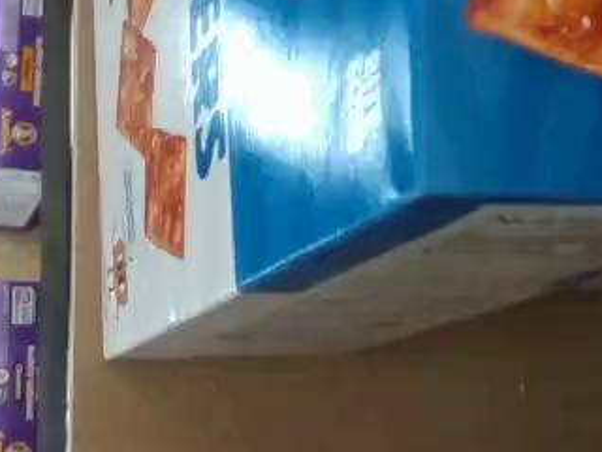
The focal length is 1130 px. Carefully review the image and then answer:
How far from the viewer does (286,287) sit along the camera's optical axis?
20.2cm

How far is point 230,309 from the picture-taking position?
0.754 feet

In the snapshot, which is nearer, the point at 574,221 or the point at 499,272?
the point at 574,221

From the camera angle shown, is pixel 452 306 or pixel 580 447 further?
pixel 580 447

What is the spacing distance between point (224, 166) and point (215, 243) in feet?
0.051

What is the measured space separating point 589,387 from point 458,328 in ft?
0.175

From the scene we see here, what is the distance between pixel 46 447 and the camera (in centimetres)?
36.8

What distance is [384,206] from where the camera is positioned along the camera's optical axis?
14.5 centimetres

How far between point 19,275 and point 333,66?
2.772ft

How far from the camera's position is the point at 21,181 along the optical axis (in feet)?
2.711

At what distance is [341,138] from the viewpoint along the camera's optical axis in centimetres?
16.1

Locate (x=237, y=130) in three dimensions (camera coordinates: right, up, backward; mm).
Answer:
(-11, 17, -209)

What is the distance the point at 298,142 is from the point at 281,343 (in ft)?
0.431

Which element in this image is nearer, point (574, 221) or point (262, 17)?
point (574, 221)

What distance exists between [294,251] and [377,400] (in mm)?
185

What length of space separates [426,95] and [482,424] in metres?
0.243

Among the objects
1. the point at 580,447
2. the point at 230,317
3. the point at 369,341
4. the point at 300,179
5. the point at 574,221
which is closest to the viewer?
the point at 574,221

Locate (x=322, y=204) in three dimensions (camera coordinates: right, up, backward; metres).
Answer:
(0.003, 0.003, -0.167)

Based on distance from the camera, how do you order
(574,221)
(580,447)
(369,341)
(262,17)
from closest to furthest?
1. (574,221)
2. (262,17)
3. (369,341)
4. (580,447)

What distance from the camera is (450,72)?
13.9 centimetres

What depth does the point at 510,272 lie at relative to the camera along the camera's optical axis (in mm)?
199

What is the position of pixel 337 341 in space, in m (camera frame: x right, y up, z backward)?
(0.010, -0.031, -0.306)

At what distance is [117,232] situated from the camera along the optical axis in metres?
0.308
